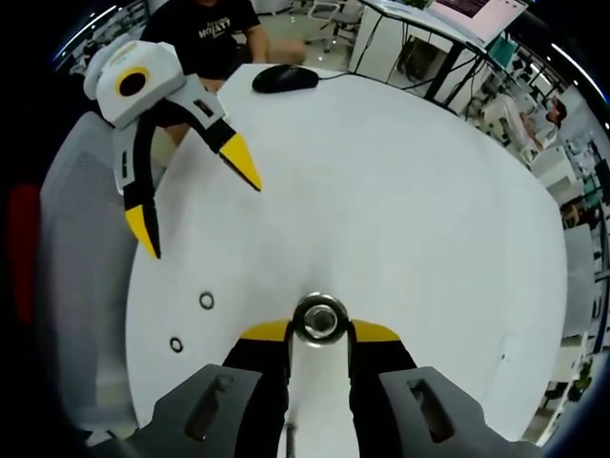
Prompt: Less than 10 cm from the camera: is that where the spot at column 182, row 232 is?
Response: nope

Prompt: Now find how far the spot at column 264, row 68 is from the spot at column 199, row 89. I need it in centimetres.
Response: 26.5 cm

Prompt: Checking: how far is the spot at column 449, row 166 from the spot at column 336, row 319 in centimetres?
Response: 29.3 cm

